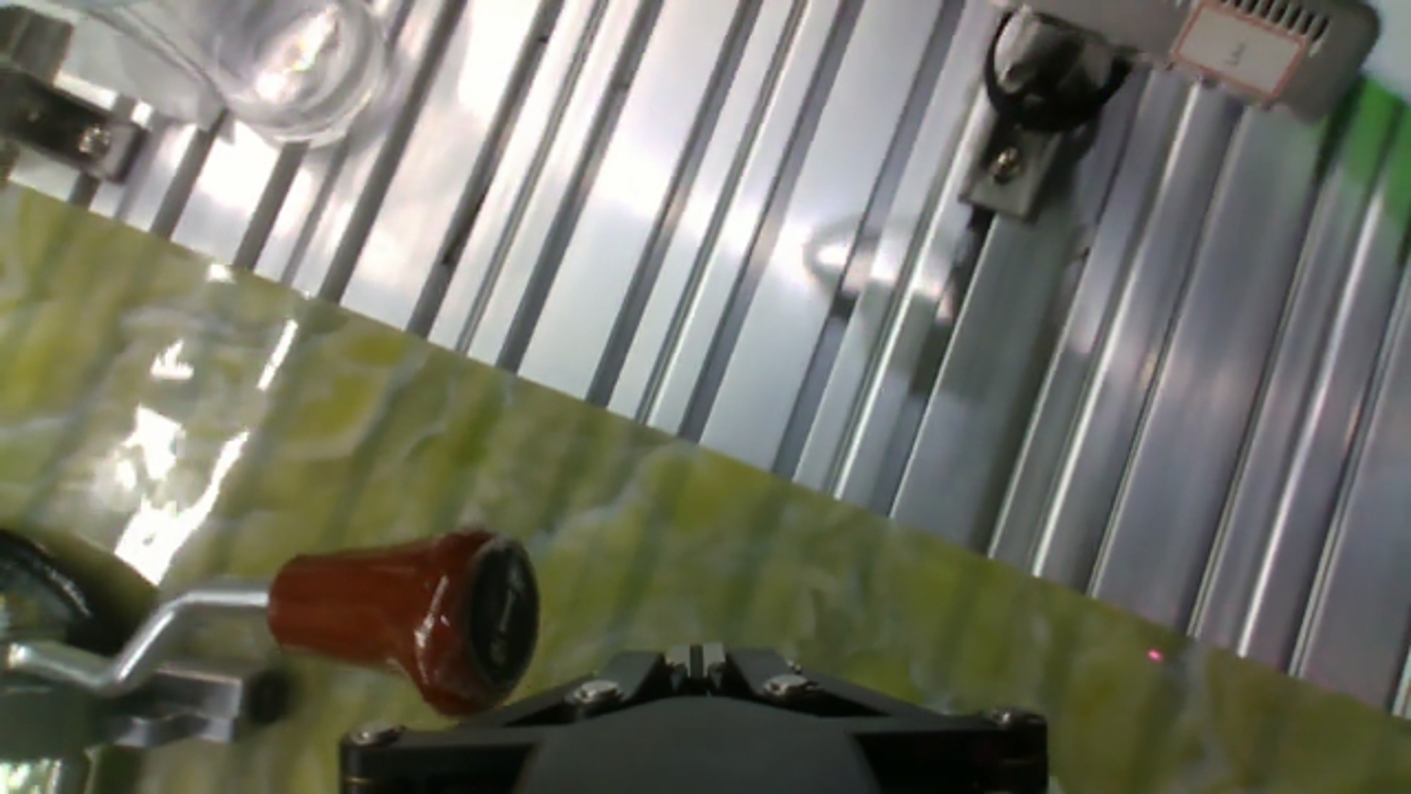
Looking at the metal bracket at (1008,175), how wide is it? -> ~2.8 centimetres
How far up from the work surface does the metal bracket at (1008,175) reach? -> ~1.8 centimetres
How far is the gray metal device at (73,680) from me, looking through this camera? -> ~32.2 centimetres
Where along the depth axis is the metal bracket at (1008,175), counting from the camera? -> ~39.7 centimetres
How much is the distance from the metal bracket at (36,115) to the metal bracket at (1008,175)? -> ~39.4 centimetres
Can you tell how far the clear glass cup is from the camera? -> ~41.0 centimetres
